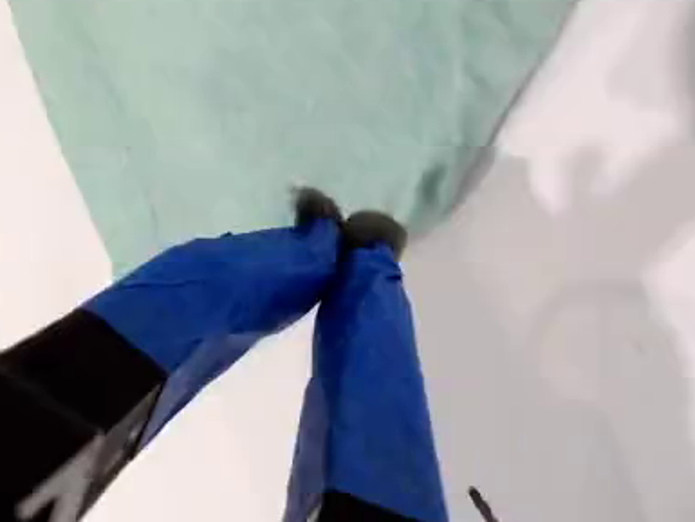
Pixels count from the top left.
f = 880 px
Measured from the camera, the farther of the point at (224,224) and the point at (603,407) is the point at (224,224).
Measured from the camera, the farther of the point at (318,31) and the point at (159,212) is the point at (159,212).
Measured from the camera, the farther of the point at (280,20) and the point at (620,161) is the point at (280,20).
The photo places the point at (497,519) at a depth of 10 inches.
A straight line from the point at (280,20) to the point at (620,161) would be 5 inches long.
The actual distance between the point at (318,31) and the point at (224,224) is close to 3 inches.
